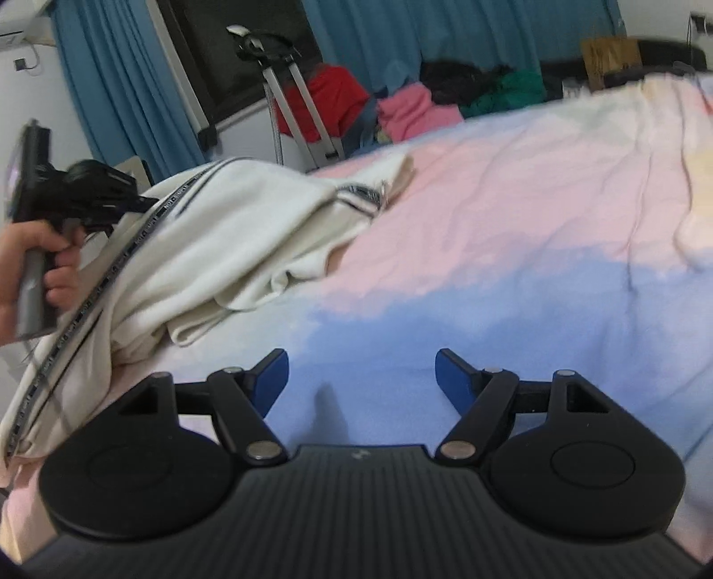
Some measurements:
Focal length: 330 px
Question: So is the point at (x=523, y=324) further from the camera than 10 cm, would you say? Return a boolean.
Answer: True

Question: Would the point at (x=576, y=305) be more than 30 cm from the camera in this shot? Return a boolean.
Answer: False

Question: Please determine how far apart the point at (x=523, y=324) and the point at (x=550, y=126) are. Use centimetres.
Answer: Around 42.1 cm

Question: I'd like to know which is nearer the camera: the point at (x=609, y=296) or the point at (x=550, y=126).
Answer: The point at (x=609, y=296)

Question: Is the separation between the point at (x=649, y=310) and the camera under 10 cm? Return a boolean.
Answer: False

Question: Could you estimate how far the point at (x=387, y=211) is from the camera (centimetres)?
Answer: Around 38.8 cm

